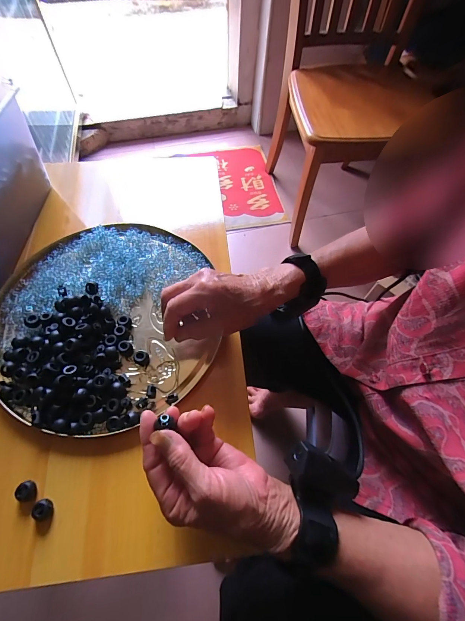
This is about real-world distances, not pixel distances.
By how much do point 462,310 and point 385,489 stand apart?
0.240 m

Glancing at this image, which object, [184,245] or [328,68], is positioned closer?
[184,245]

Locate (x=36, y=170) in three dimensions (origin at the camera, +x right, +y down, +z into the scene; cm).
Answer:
(-30.8, -22.0, 46.6)

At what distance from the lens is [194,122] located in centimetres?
141.3

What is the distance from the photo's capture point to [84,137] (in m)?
1.305

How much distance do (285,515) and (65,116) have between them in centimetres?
157.6

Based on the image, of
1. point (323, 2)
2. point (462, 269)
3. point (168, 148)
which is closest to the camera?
point (462, 269)

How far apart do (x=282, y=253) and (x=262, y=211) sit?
19.0cm

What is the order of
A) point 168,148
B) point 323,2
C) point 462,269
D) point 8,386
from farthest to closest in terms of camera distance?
point 168,148
point 323,2
point 8,386
point 462,269

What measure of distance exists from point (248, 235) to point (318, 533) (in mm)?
1019

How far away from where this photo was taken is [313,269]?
34.5 cm

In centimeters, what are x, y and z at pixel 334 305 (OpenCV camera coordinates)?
(17.2, -0.8, 49.7)

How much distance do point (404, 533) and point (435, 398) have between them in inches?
5.29

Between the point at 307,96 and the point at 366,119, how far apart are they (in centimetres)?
17.4

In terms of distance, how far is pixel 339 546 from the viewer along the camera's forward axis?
25.3cm

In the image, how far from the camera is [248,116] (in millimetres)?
1474

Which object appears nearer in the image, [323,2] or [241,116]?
[323,2]

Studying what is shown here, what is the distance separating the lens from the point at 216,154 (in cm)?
138.1

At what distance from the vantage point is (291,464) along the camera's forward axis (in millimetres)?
277

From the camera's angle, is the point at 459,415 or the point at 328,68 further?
the point at 328,68

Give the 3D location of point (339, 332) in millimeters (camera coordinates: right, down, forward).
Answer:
(164, 34, 451)

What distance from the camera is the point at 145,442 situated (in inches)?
10.09

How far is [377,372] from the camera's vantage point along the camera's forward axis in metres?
0.382
